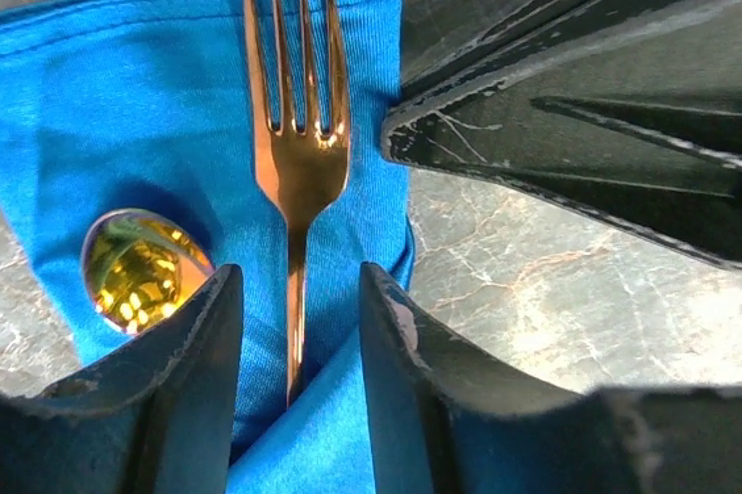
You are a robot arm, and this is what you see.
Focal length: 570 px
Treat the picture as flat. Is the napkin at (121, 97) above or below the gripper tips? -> Above
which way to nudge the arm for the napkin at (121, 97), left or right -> Left
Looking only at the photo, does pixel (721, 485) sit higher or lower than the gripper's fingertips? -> Lower
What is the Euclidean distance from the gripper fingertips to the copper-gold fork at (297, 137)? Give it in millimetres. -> Approx. 37 millimetres
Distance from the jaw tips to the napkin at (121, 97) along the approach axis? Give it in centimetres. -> Approx. 2.2 centimetres
